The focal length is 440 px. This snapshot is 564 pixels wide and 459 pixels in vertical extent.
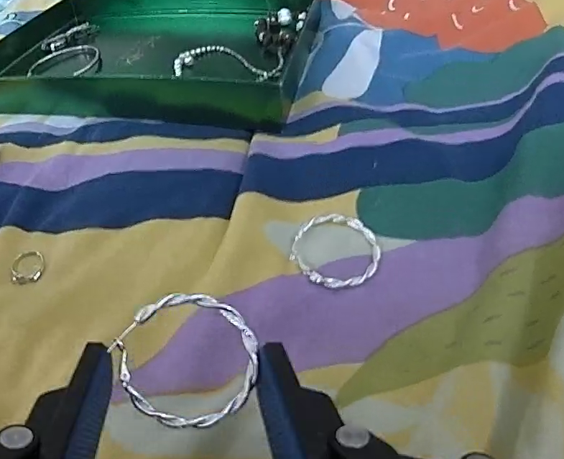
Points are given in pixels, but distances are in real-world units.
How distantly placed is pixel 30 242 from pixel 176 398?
124 millimetres

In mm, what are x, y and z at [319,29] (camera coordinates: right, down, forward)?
(38, -169, 352)

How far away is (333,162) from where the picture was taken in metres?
0.23

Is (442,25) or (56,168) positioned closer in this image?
(56,168)

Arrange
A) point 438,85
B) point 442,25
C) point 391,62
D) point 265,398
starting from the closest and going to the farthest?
point 265,398, point 438,85, point 391,62, point 442,25

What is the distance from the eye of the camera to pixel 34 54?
378 mm

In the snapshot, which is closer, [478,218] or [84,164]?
[478,218]

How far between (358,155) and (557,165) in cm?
11.0

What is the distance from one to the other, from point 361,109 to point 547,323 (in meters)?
0.17

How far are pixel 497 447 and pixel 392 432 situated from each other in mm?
39

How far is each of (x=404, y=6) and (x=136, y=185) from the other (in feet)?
1.03

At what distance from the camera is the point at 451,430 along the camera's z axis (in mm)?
130

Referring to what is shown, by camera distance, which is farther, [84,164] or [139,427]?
[84,164]

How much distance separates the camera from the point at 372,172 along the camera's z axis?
0.740 ft

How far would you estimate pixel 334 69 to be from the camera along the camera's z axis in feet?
0.98

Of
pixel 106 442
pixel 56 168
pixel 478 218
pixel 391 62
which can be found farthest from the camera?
pixel 391 62

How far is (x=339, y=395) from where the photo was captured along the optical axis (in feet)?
0.47

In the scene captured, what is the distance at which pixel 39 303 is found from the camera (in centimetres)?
17.6

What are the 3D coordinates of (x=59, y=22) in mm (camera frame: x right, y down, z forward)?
(-245, -245, 423)

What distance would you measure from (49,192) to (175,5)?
294 millimetres

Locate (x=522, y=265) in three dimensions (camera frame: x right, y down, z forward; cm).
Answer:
(10.3, 1.4, 16.7)

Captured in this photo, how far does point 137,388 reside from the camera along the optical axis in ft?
0.48

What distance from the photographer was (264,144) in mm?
249
